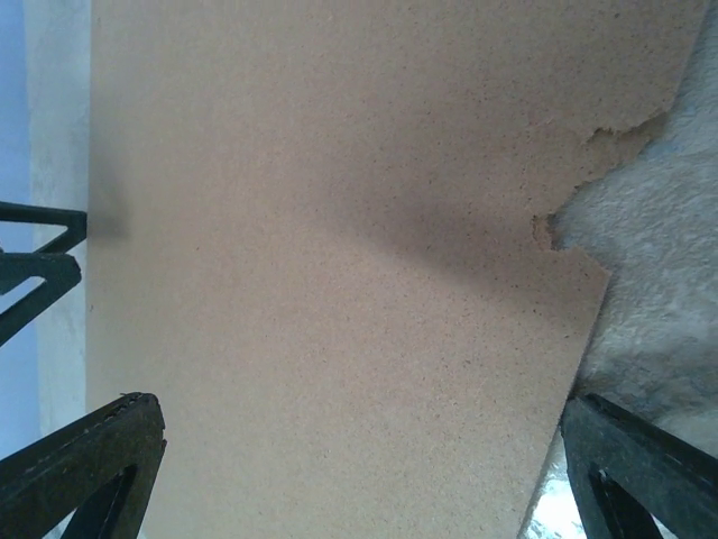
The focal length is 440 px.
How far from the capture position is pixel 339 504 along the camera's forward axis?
14.5 centimetres

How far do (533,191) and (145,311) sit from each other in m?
0.22

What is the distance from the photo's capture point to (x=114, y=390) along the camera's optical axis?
0.29m

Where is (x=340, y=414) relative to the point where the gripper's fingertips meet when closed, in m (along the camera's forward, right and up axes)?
(0.045, -0.007, -0.014)

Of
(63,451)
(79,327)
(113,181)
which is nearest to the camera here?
(63,451)

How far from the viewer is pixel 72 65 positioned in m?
0.30

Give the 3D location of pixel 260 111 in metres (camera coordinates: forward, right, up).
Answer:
(0.157, -0.035, 0.056)

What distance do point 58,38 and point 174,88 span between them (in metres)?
0.20

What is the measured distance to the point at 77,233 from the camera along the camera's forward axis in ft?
0.96

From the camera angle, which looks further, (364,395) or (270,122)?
(270,122)

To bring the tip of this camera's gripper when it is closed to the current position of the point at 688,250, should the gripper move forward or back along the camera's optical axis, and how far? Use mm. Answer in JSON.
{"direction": "back", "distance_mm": 18}

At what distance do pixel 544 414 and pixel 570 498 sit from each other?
18 millimetres

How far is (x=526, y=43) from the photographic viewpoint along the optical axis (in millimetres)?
93

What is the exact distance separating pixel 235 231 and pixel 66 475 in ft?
0.38

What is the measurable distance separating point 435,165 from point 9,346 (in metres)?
0.54

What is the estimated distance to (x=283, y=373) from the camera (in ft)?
0.52

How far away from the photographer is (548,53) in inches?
3.55

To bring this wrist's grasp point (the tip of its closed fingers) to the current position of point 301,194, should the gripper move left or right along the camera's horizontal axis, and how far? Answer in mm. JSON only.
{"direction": "left", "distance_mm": 20}

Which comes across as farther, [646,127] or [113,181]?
[113,181]

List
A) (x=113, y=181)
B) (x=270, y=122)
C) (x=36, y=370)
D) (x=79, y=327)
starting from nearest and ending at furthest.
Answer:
1. (x=270, y=122)
2. (x=113, y=181)
3. (x=79, y=327)
4. (x=36, y=370)

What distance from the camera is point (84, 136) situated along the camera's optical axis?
296mm

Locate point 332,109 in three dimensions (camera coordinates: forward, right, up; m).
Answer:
(0.133, -0.008, 0.048)

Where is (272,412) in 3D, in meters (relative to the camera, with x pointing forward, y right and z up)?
(0.167, -0.033, -0.055)

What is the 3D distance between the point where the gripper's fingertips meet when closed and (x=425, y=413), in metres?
0.03

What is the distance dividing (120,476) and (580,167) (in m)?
0.11

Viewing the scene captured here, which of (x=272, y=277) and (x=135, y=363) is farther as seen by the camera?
(x=135, y=363)

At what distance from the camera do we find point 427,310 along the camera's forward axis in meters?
0.12
